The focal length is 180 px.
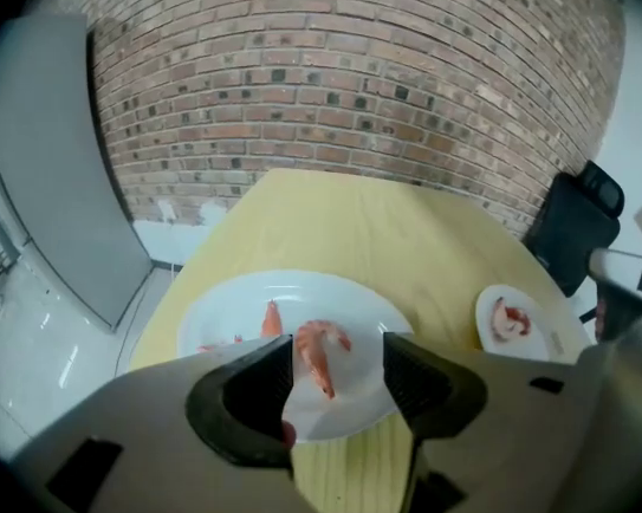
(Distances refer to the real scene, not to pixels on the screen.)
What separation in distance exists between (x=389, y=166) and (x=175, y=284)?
2.160 feet

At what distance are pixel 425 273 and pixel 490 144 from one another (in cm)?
70.4

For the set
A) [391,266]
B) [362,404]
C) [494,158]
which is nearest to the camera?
[362,404]

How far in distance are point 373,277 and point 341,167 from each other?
521 mm

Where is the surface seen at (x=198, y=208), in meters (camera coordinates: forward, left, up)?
(0.733, 0.576, 0.214)

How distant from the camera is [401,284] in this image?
179 millimetres

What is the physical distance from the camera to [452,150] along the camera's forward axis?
47.3 centimetres

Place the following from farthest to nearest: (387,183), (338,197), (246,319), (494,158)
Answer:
(494,158) > (387,183) > (338,197) > (246,319)

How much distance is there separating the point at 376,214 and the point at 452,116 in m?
0.529

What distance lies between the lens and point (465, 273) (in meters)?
0.193

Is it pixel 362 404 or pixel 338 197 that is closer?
pixel 362 404

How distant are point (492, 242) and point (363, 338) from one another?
13.06 inches

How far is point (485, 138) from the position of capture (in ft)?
1.347

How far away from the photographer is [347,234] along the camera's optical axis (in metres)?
0.237

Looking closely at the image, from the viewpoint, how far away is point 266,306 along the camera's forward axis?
0.488 feet

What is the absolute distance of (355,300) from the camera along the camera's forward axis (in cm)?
14.9

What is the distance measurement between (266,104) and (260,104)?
20 mm

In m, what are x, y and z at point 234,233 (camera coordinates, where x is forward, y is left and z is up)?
(0.224, 0.114, 0.029)

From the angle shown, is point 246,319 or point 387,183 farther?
point 387,183

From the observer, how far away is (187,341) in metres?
0.112

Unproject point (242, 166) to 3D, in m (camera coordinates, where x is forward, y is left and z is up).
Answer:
(0.596, 0.297, 0.333)

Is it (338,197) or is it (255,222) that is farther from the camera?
(338,197)

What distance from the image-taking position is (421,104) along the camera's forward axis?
0.393 meters
